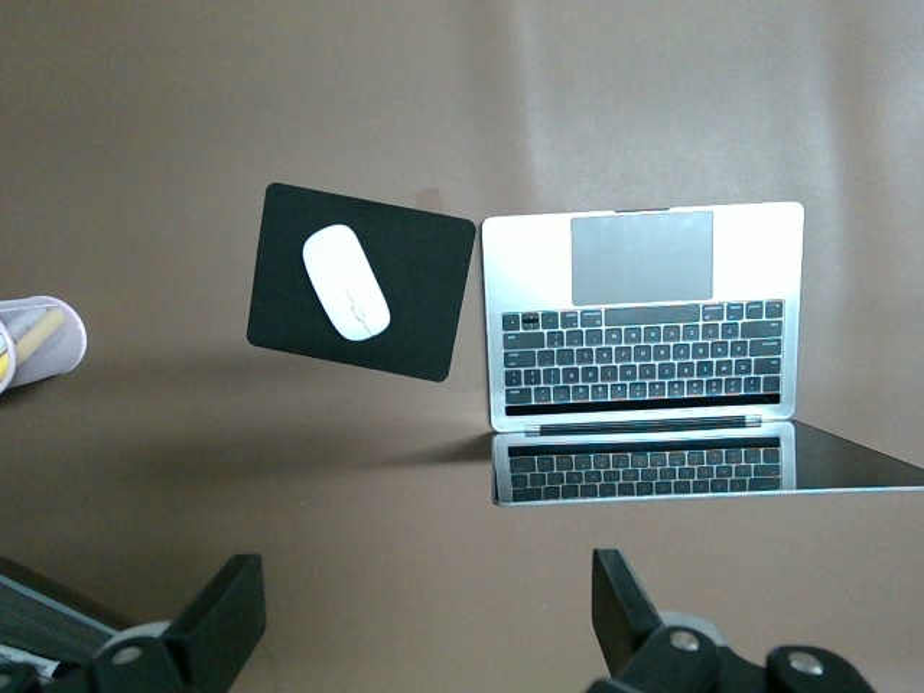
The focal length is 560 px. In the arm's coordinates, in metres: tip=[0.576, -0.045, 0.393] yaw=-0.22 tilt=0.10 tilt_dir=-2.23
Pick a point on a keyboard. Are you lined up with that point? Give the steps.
Keyboard: pixel (687, 354)
Going straight down, the gripper lands at: (472, 346)
Gap right in the image ≈ 0.209 m
Gap up in the image ≈ -0.009 m
Image right, in the arm's axes = (cos(yaw), sin(yaw)) = (cos(-0.22), sin(-0.22)) = (0.976, -0.218)
Image up, in the arm's axes = (-sin(yaw), cos(yaw)) = (0.218, 0.976)
Move = gap right · image right + gap up · image up = 0.209 · (0.976, -0.218) + (-0.009) · (0.218, 0.976) = (0.202, -0.054) m
Goal = tip + move = (0.576, -0.045) + (0.202, -0.054) = (0.778, -0.099) m
Length of the move = √(0.202² + (-0.054)²) = 0.209 m
Lined up (within 0.02 m)? 0.209 ≥ 0.02, so no
